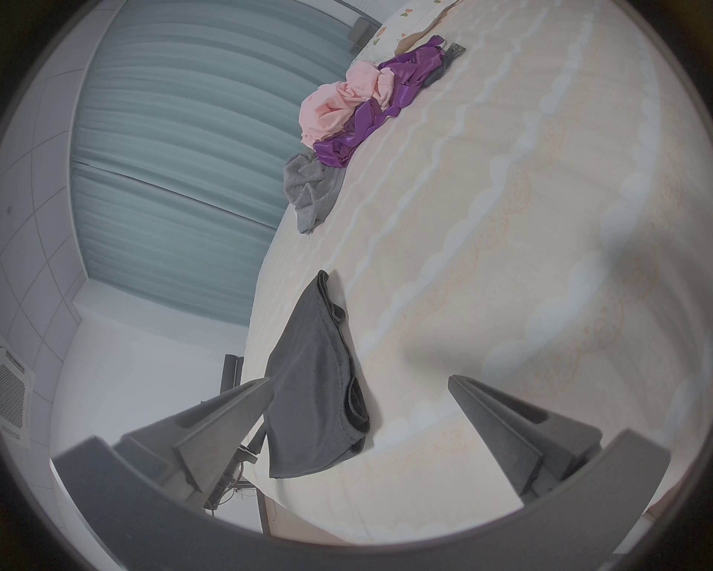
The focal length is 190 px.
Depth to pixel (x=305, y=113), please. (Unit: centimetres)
The depth is 31.0 cm.
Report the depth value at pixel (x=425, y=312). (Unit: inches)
Roughly 4.9 in from the viewpoint.
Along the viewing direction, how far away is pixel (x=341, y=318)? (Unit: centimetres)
About 20.7 cm.
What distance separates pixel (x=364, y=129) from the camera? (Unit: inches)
Roughly 12.4 in from the viewpoint.
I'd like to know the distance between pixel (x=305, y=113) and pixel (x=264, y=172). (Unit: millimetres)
About 1252 mm apart.
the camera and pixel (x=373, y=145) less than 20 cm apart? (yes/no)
No
